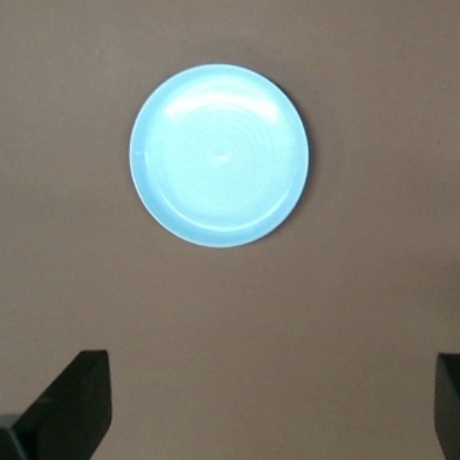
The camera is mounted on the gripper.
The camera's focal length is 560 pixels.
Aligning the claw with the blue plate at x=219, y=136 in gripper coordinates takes 3.2 in left and 2.6 in up.
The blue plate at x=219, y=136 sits 16.9 in from the gripper's fingertips.
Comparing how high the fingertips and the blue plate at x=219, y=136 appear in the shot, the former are lower.
